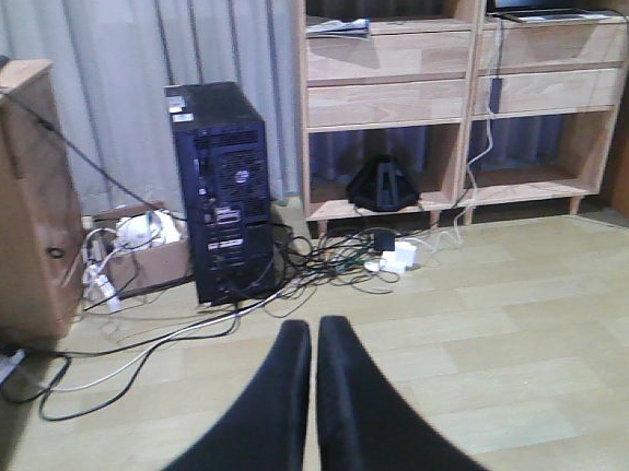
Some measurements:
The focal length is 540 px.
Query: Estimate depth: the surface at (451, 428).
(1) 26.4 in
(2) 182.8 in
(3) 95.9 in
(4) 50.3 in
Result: (4)
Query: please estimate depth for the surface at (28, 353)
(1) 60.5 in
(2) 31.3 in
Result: (1)
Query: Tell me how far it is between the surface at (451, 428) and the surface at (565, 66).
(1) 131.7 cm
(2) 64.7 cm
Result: (1)
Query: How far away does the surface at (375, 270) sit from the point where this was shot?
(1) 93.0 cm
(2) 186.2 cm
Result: (2)
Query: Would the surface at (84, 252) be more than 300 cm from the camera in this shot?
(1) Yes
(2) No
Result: (2)
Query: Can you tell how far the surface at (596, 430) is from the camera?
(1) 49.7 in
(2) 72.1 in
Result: (1)
